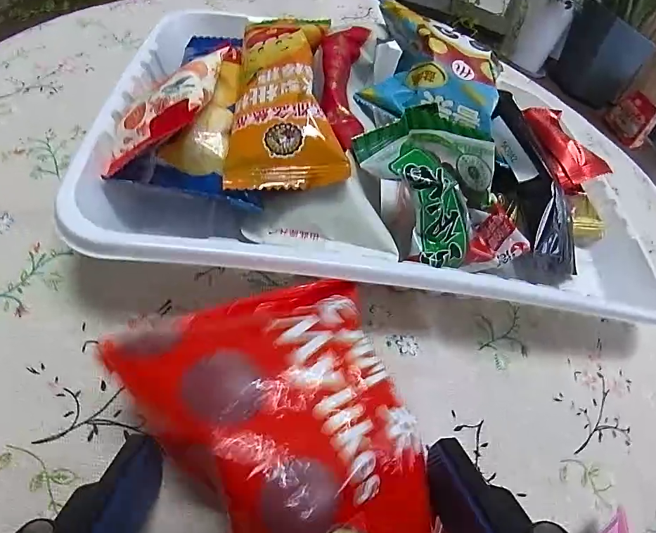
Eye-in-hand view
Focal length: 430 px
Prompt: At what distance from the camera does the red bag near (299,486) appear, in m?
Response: I'd estimate 0.086 metres.

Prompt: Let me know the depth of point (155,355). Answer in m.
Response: Looks like 0.103 metres.

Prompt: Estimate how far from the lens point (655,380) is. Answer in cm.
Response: About 18.9 centimetres.

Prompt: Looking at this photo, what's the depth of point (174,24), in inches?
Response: 8.9 inches or so.

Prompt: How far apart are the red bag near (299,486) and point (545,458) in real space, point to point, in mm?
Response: Estimated: 113 millimetres.

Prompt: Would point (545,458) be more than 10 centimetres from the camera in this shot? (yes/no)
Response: Yes

